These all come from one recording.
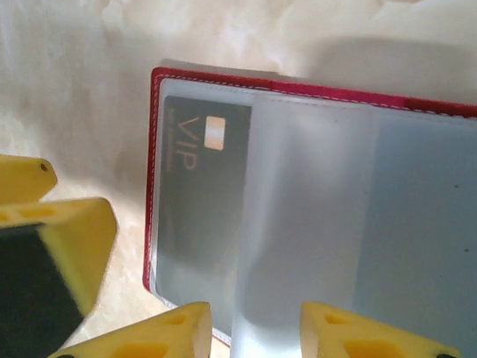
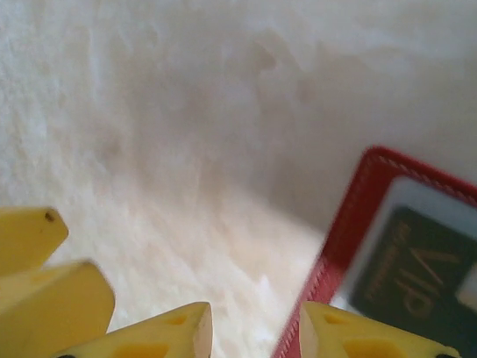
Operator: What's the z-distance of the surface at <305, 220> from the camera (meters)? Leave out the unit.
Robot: 0.12
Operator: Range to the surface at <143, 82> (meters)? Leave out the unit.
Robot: 0.17
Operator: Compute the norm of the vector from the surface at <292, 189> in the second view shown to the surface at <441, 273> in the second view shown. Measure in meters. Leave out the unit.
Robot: 0.05
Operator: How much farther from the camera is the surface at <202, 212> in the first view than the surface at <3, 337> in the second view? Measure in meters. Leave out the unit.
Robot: 0.08
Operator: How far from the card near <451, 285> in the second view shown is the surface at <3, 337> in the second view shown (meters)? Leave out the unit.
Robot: 0.10
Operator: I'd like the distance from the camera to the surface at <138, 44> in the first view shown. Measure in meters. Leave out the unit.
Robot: 0.16
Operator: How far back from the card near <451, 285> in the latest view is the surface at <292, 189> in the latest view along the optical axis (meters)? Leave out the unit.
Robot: 0.04
